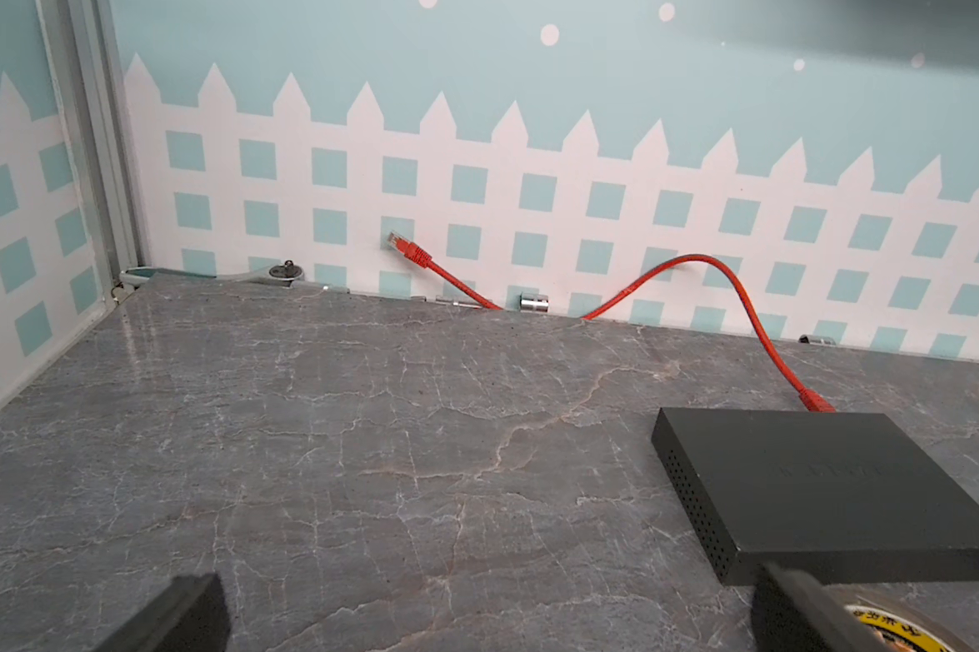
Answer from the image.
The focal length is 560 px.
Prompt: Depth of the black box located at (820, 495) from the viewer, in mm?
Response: It's about 301 millimetres away.

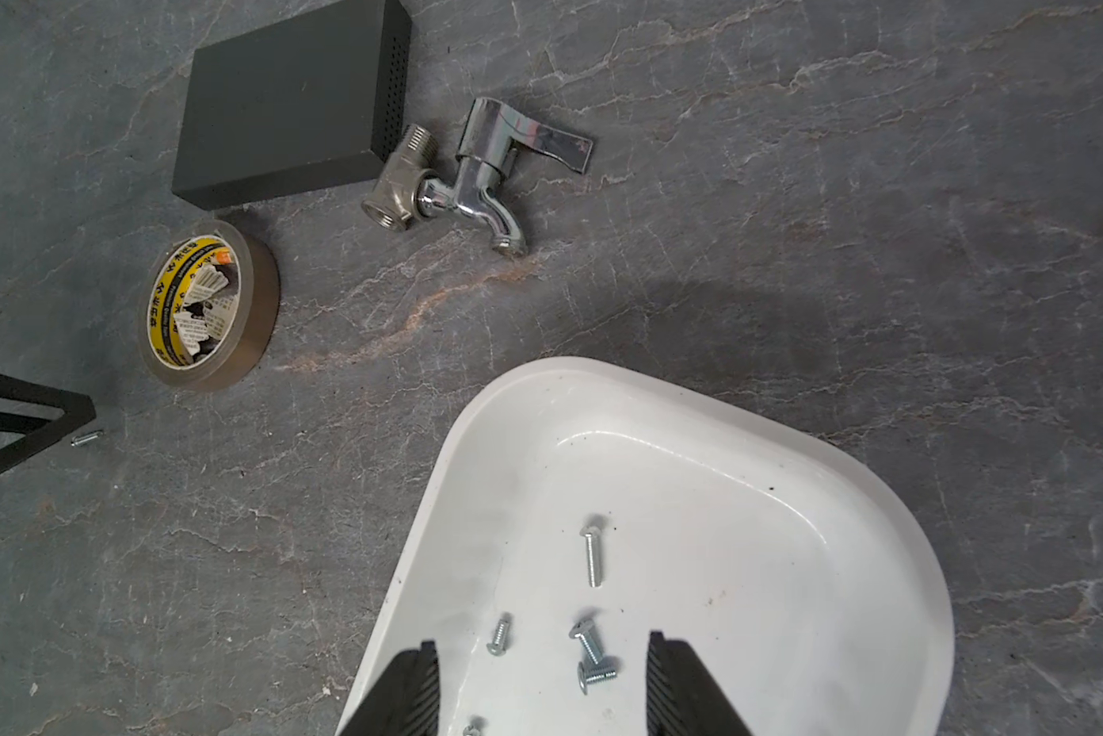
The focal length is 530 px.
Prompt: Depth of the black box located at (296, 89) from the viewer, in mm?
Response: It's about 328 millimetres away.

